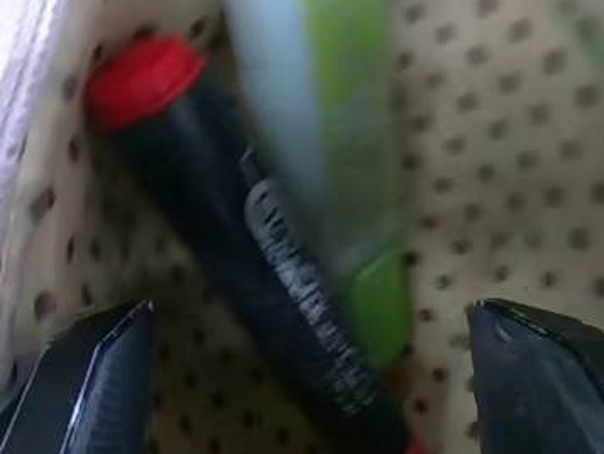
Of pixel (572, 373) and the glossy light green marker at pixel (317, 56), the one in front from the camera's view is pixel (572, 373).
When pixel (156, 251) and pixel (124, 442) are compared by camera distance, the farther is pixel (156, 251).
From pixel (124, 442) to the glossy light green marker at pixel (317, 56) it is 2.3 in.
